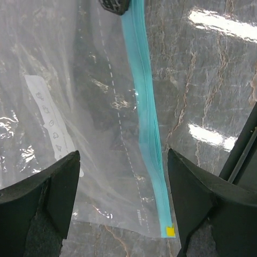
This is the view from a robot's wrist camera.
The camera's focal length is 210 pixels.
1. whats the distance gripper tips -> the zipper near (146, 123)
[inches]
Around 3.5 in to the zipper near (146, 123).
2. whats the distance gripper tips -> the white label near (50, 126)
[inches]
Around 5.6 in to the white label near (50, 126).
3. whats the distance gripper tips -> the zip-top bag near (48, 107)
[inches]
Around 5.7 in to the zip-top bag near (48, 107).
